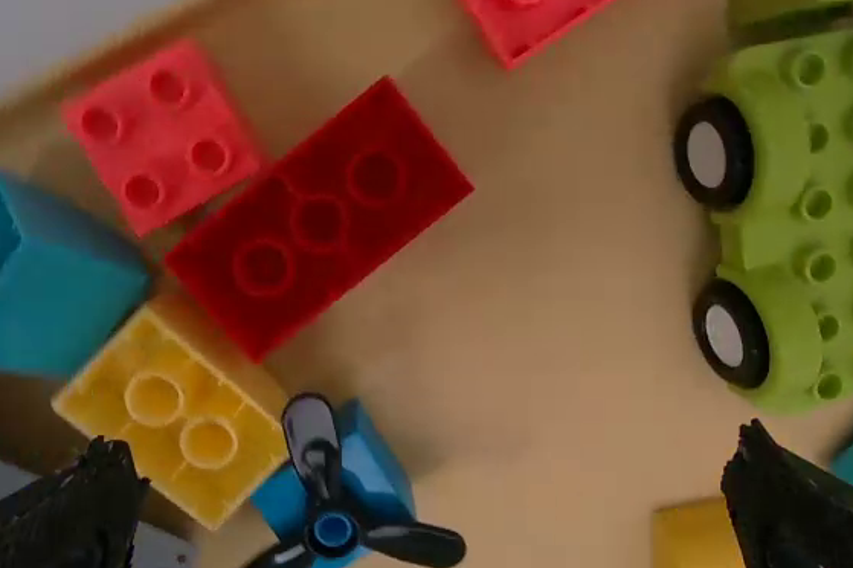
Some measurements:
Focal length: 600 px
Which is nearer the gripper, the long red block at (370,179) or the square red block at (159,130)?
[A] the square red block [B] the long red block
[B] the long red block
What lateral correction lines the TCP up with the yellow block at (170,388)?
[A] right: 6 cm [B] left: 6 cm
[B] left: 6 cm
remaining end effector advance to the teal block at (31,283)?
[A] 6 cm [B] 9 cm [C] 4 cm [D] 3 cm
[C] 4 cm
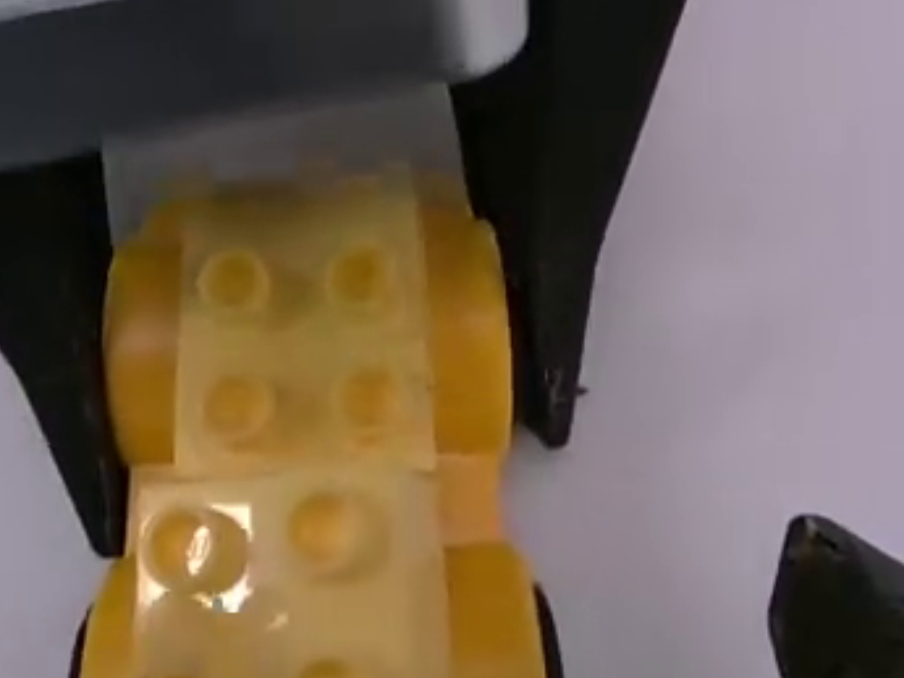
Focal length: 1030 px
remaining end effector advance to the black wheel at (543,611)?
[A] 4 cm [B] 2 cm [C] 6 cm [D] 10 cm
[B] 2 cm
